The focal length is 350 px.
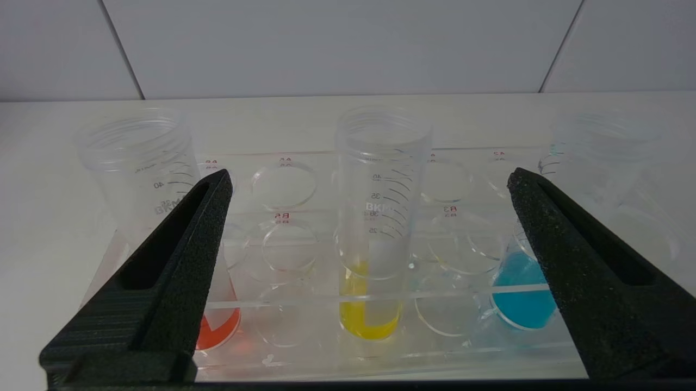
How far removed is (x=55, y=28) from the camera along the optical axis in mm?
285

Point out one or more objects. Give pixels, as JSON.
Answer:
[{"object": "clear rack", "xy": [289, 304]}]

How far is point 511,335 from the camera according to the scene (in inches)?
7.71

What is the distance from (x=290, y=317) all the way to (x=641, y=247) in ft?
0.79

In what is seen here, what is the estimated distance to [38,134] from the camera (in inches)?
11.68

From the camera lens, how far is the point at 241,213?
0.25 metres

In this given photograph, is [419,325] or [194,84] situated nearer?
[419,325]

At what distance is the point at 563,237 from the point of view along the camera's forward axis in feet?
0.29

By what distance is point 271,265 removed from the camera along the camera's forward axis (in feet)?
0.71

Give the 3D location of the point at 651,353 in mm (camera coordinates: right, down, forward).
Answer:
(55, 29, 62)

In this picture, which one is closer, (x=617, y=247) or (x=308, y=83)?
(x=617, y=247)

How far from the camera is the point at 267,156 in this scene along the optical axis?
0.947ft

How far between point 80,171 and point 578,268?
32.4cm

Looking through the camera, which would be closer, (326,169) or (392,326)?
(392,326)

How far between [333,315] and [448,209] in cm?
11.5

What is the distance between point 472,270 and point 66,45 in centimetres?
37.0

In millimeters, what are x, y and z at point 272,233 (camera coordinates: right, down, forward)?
(-48, 27, 235)

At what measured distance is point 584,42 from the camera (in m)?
0.33
